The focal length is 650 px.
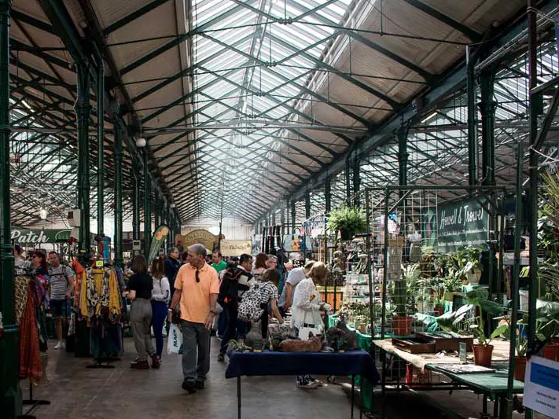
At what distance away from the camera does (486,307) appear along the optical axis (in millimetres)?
5373

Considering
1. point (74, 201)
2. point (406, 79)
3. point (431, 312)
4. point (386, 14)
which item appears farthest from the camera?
point (74, 201)

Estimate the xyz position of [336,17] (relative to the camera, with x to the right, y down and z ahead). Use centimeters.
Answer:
(118, -396, 1344)

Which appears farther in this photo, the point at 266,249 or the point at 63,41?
the point at 266,249

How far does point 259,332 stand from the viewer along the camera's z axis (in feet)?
23.6

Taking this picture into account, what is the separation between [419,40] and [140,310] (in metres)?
7.57

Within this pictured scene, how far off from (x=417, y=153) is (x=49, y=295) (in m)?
18.1

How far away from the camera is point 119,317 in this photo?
9217 millimetres

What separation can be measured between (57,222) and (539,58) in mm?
43659

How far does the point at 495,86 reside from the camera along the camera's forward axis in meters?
17.5

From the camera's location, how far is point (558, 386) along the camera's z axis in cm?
347

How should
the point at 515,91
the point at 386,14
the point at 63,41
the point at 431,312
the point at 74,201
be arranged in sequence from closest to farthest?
the point at 431,312, the point at 63,41, the point at 386,14, the point at 515,91, the point at 74,201

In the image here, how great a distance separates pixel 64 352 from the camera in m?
10.6

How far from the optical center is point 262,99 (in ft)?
67.1

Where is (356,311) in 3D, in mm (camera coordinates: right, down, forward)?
(939, 1245, 7941)

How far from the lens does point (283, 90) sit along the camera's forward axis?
63.1 ft

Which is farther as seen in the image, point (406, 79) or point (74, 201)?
point (74, 201)

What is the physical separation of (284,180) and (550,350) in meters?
27.8

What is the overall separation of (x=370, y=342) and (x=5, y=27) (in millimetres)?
4757

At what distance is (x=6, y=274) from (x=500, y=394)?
4.39m

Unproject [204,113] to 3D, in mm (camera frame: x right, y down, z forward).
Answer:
(-2436, -3096, 20997)

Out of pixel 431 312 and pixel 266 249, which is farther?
pixel 266 249

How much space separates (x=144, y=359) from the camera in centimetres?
890
